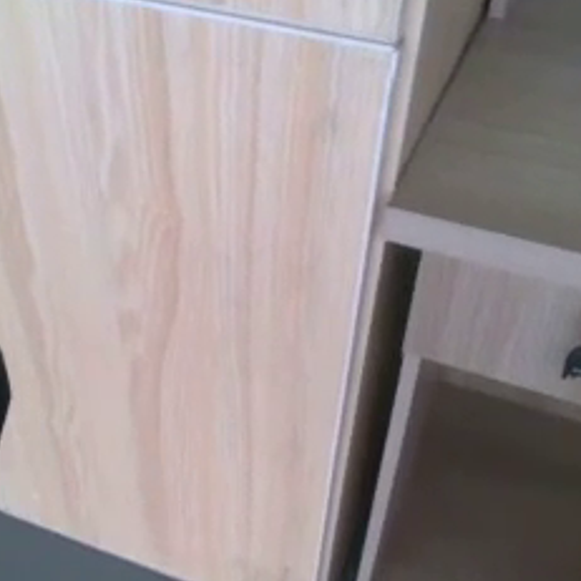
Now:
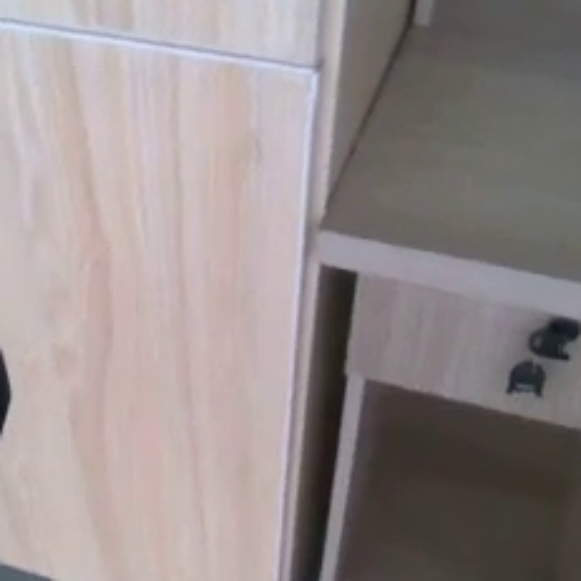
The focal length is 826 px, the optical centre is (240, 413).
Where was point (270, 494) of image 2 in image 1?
[319, 470]
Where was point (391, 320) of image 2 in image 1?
[451, 300]
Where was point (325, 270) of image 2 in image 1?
[390, 247]
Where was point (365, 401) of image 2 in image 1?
[419, 381]
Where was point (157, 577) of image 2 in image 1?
[201, 549]
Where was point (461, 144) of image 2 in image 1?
[530, 132]
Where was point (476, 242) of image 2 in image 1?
[542, 225]
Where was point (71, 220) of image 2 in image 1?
[147, 187]
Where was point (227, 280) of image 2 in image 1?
[294, 253]
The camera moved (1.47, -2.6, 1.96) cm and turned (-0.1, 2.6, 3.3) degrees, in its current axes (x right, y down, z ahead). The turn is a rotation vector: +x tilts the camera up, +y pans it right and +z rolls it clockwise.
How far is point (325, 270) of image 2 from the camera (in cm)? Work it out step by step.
Same point in image 1: (390, 247)
Lens distortion: small
Corrected for the turn = (390, 247) rotated by (0.1, -2.6, -3.3) degrees = (342, 239)
Parallax in y = 239 - 270 = -31 px
Pixels from centre = 239 - 413 = -174 px
Depth = (focal length * move down - pixels from centre * move ahead) / parallax = (826 * (-2.6) - (-174) * 1.96) / (-31) = (-2147.6 - (-341.04)) / (-31) = -1806.56 / (-31) = 58.3 cm
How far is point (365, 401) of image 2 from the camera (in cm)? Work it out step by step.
Same point in image 1: (419, 381)
Lens distortion: small
Corrected for the turn = (419, 381) rotated by (0.1, -2.6, -3.3) degrees = (378, 371)
Parallax in y = 371 - 401 = -30 px
Pixels from centre = 371 - 413 = -42 px
Depth = (focal length * move down - pixels from centre * move ahead) / parallax = (826 * (-2.6) - (-42) * 1.96) / (-30) = (-2147.6 - (-82.32)) / (-30) = -2065.28 / (-30) = 68.8 cm
